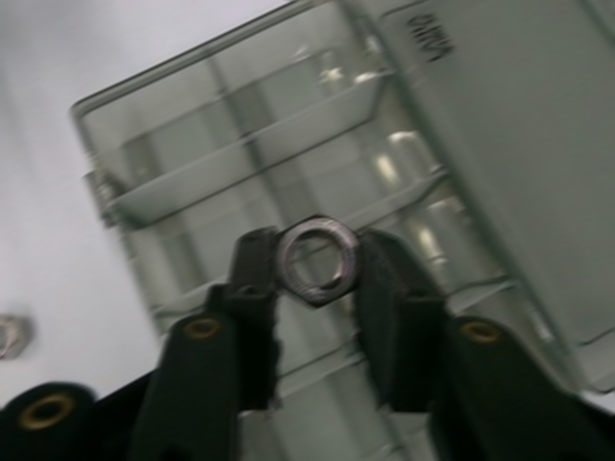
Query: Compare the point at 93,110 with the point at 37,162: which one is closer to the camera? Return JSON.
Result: {"estimate": "point at 93,110"}
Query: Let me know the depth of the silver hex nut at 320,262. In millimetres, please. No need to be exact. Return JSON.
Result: {"estimate_mm": 196}
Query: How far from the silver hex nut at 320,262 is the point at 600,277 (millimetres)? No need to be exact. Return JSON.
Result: {"estimate_mm": 127}
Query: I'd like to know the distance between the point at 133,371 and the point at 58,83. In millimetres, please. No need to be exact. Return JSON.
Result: {"estimate_mm": 162}
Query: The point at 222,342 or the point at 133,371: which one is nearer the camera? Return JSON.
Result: {"estimate": "point at 222,342"}
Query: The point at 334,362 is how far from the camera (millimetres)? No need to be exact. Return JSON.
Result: {"estimate_mm": 191}
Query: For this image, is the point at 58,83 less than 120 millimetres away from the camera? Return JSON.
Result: {"estimate": false}
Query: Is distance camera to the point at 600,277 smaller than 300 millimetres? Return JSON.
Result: {"estimate": true}
